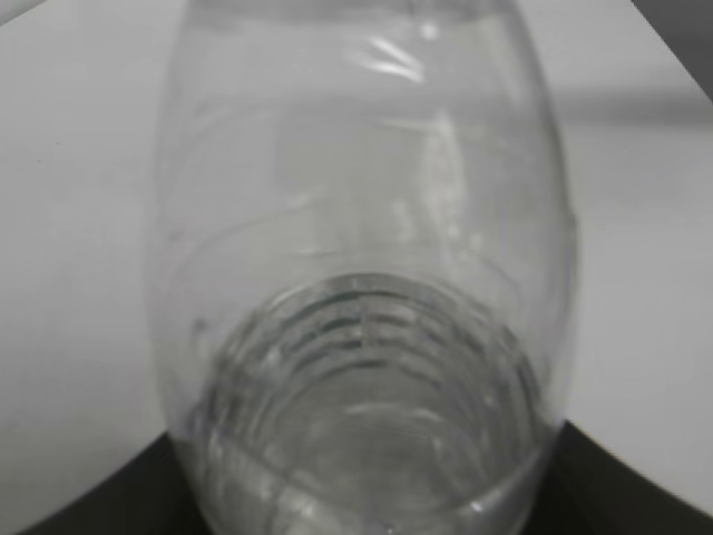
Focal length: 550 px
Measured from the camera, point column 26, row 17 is 0.490 metres away.
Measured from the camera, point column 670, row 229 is 0.238 metres away.
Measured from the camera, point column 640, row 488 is 0.074 metres away.
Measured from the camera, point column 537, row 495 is 0.088 metres away.
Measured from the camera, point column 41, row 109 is 0.345 metres away.
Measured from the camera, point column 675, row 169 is 0.273 metres away.
